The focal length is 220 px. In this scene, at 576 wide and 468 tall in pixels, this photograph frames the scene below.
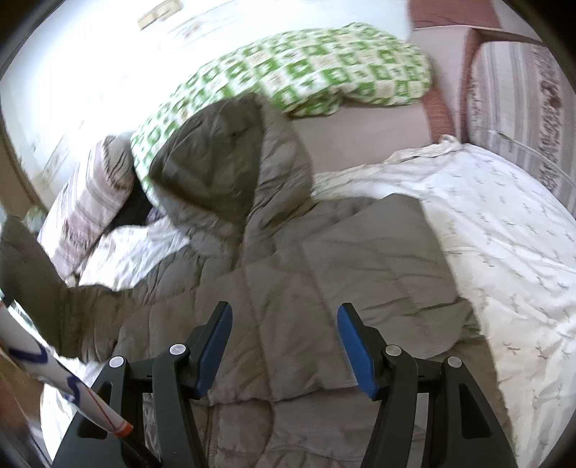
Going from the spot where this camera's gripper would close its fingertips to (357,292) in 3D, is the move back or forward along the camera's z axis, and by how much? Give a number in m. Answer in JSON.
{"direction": "forward", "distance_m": 0.059}

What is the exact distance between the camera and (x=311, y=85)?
0.940 feet

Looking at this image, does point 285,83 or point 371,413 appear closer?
point 371,413

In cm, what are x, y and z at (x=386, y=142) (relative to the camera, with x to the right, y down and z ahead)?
(22.1, -23.2, 40.7)

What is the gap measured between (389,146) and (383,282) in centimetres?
36.9

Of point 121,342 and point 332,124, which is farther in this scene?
point 332,124

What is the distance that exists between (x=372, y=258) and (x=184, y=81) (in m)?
0.526

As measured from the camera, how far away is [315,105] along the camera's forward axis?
1.149 ft

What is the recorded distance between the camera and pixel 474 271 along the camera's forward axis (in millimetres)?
188

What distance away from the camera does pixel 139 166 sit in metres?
0.426

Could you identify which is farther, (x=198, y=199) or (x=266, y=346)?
(x=198, y=199)

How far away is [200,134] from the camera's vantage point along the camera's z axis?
292 mm

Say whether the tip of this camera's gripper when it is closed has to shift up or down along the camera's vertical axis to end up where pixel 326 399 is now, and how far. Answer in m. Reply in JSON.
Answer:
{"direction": "down", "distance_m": 0.087}

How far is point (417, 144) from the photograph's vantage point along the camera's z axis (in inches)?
15.71

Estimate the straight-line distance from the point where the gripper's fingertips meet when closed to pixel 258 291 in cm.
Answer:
11.0

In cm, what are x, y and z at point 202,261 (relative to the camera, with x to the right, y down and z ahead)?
(-13.3, 2.1, 33.9)

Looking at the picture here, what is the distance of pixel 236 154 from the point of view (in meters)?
0.338

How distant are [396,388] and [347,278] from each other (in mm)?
155

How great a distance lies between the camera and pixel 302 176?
330 millimetres

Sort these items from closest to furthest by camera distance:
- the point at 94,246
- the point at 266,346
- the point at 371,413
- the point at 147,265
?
the point at 371,413 < the point at 266,346 < the point at 147,265 < the point at 94,246

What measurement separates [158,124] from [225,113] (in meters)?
0.236

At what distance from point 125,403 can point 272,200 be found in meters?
0.319

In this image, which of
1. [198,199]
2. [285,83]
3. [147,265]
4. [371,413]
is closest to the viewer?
[371,413]

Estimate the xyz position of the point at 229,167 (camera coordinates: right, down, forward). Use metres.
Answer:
(-0.094, -0.138, 0.352)

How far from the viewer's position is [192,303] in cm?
26.4

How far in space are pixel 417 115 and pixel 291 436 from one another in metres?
0.583

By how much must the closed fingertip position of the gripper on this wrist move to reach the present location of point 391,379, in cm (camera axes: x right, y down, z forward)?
(3.3, 0.5, -7.4)
